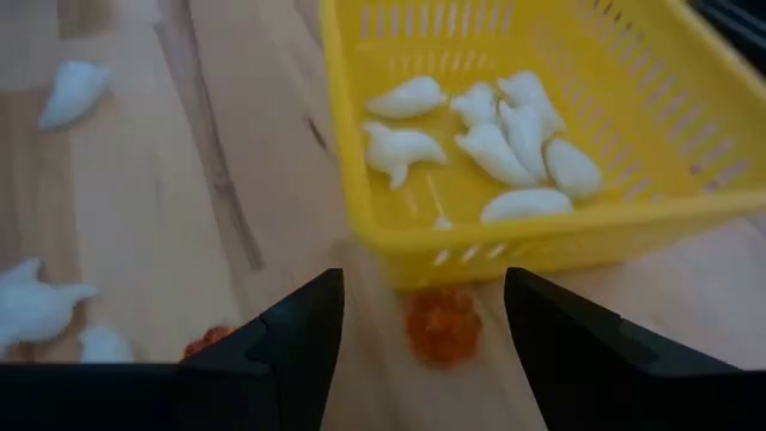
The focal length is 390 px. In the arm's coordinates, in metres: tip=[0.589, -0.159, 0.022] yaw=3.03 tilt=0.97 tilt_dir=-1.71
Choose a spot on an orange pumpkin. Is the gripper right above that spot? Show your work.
Orange pumpkin: pixel (443, 326)
Where the gripper would land: (424, 283)
Offset right in the picture: about 0.008 m
Offset up in the picture: about -0.007 m
Picture right, in the arm's axes = (cos(yaw), sin(yaw)) = (cos(3.03), sin(3.03)) = (-0.994, 0.111)
Picture up, in the arm's axes = (-sin(yaw), cos(yaw)) = (-0.111, -0.994)
Move = offset right * picture right + offset up * picture up = 0.008 * (-0.994, 0.111) + (-0.007) * (-0.111, -0.994) = (-0.007, 0.008) m
Target = tip + move = (0.589, -0.159) + (-0.007, 0.008) = (0.582, -0.151) m
Distance to move = sqrt((-0.007)^2 + 0.008^2) = 0.011 m
Lined up (within 0.02 m)? 0.011 < 0.02, so yes
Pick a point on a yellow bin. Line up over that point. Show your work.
Yellow bin: pixel (670, 108)
Where the gripper would land: (424, 283)
Offset right in the picture: about 0.079 m
Offset up in the picture: about 0.052 m
Picture right, in the arm's axes = (cos(yaw), sin(yaw)) = (cos(3.03), sin(3.03)) = (-0.994, 0.111)
Picture up, in the arm's axes = (-sin(yaw), cos(yaw)) = (-0.111, -0.994)
Move = offset right * picture right + offset up * picture up = 0.079 * (-0.994, 0.111) + 0.052 * (-0.111, -0.994) = (-0.084, -0.043) m
Target = tip + move = (0.589, -0.159) + (-0.084, -0.043) = (0.505, -0.202) m
Distance to move = sqrt((-0.084)^2 + (-0.043)^2) = 0.094 m
Lined up to begin with (within 0.02 m)? 0.094 >= 0.02, so no
